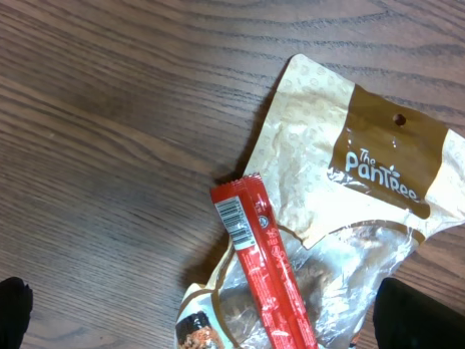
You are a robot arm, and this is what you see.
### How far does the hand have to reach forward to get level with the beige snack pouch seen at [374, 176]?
10.4 cm from the fingertips.

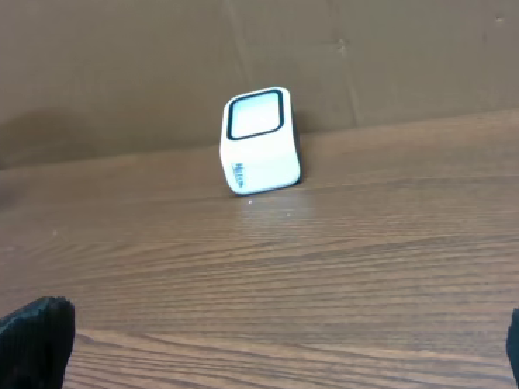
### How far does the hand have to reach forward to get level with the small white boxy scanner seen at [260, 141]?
42.0 cm from the fingertips.

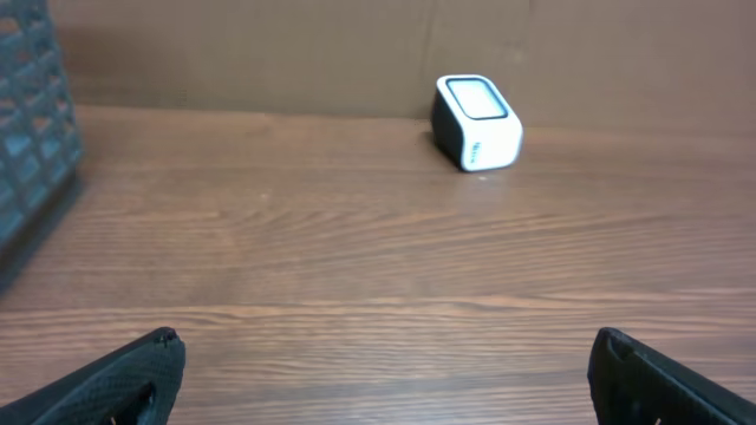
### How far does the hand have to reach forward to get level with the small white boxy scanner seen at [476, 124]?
40.9 cm from the fingertips.

